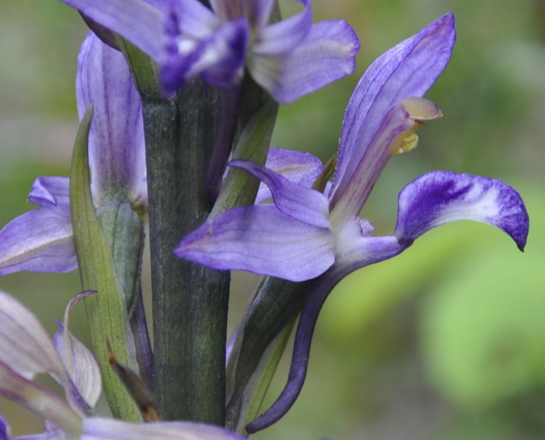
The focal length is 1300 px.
Input: For this photo, is the spot at (111,115) or the spot at (263,49) closer to the camera?
Output: The spot at (263,49).
Input: What's the distance from my viewpoint to the purple petal at (390,90)?
Output: 13.8 centimeters.
Input: Please compute the straight-line distance between the spot at (252,163) and the purple petal at (390,90).
Output: 2.0 centimeters.
Input: From the camera, how far is the spot at (149,340)?
Output: 14.0 centimeters.
Input: depth from camera for the spot at (252,163)
Output: 12.7 centimeters.
Input: How distant is the spot at (263,49) from the spot at (111,115)?
Output: 2.9 centimeters.
